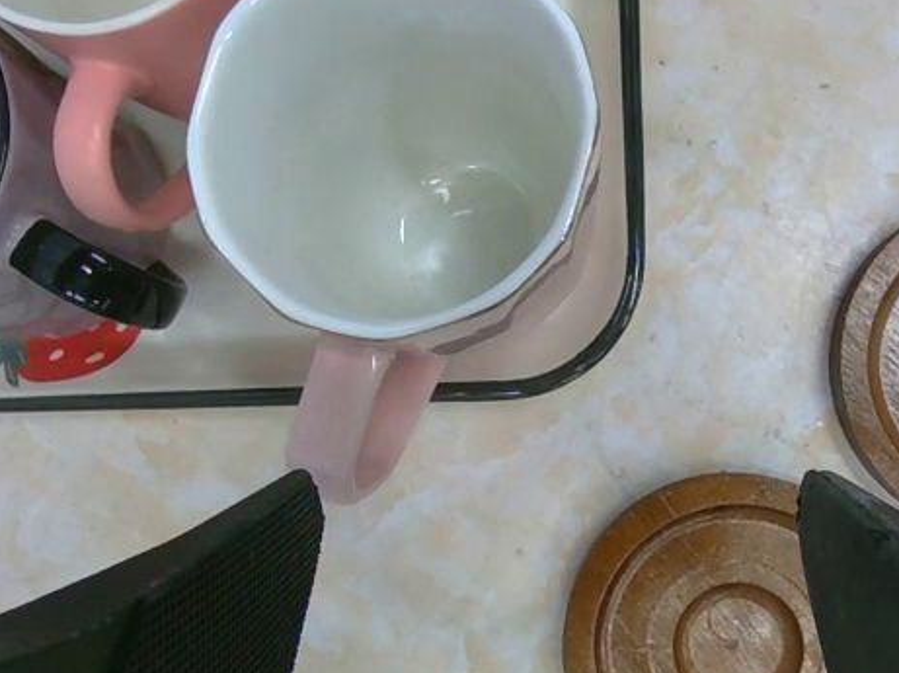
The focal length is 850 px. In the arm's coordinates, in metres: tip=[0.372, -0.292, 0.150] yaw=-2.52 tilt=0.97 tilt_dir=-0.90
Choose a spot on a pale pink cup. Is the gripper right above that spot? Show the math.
Pale pink cup: pixel (390, 131)
Spot straight below the gripper: (589, 481)
Gap right in the image ≈ -0.052 m
Gap up in the image ≈ 0.097 m
Image right, in the arm's axes = (cos(yaw), sin(yaw)) = (cos(-2.52), sin(-2.52)) = (-0.813, -0.582)
Image up, in the arm's axes = (-sin(yaw), cos(yaw)) = (0.582, -0.813)
Move = gap right * image right + gap up * image up = -0.052 * (-0.813, -0.582) + 0.097 * (0.582, -0.813) = (0.099, -0.049) m
Goal = tip + move = (0.372, -0.292) + (0.099, -0.049) = (0.471, -0.341) m
Length of the move = sqrt(0.099^2 + (-0.049)^2) = 0.110 m
Lined up (within 0.02 m)? 0.110 >= 0.02, so no
